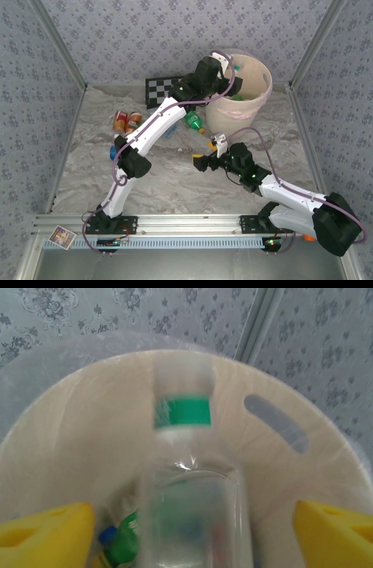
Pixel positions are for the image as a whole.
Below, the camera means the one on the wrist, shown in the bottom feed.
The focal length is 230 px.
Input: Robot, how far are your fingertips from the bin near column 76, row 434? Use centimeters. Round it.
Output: Around 17 cm.
